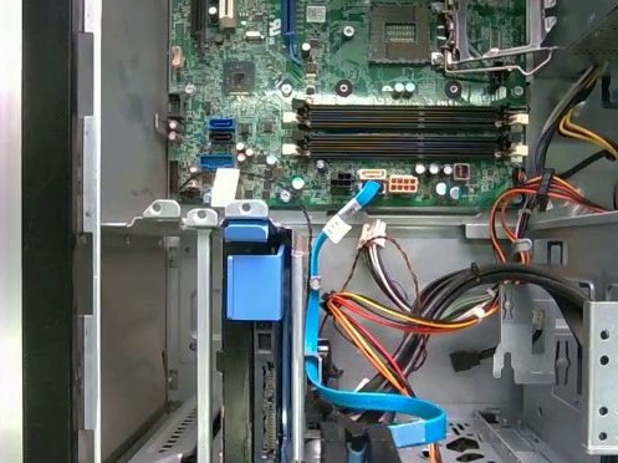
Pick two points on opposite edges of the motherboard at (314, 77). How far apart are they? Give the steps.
True size ≈ 24.2 cm
Endpoints: (170, 77), (525, 79)
Apparent size = √((525 − 170)² + (79 − 77)²) = 355 px
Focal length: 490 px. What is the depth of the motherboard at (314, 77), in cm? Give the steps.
Depth = focal length × true size / apparent size = 490 × 24.2 / 355 = 33.4 cm
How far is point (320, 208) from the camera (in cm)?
33.7
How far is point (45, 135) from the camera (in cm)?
18.0
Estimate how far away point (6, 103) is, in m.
0.356
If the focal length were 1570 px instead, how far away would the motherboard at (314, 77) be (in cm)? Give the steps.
Depth = focal length × true size / apparent size = 1570 × 24.2 / 355 = 107.0 cm
